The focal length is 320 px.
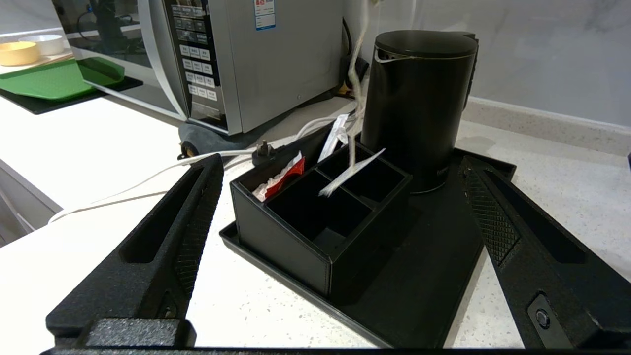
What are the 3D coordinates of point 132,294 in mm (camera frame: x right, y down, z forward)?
(-43, 26, 74)

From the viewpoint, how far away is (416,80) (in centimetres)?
35.5

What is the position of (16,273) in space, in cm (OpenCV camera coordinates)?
(-30.5, 9.2, 32.1)

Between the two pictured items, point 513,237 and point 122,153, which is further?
point 122,153

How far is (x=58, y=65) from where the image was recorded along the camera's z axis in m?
0.856

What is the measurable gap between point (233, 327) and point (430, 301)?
0.587 feet

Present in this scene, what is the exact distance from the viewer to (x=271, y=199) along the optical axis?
0.302 metres

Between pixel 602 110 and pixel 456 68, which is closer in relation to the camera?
pixel 456 68

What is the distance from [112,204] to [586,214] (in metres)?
0.613

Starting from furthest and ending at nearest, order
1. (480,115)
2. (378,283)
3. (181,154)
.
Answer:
(480,115), (181,154), (378,283)

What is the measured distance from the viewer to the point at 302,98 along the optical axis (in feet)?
2.096

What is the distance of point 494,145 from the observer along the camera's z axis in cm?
53.4

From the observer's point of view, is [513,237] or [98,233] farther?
[98,233]

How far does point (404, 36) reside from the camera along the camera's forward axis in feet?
1.305

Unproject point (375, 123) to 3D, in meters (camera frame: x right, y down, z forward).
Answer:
(0.075, -0.077, 0.408)

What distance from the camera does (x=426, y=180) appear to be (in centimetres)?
41.2

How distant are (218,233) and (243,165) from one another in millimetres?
149

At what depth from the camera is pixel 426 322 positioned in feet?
0.904

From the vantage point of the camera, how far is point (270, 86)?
557mm

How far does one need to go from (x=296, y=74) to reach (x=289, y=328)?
1.519ft

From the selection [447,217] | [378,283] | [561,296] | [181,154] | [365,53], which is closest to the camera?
[561,296]

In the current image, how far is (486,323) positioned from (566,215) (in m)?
0.217

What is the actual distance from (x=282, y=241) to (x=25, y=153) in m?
0.510
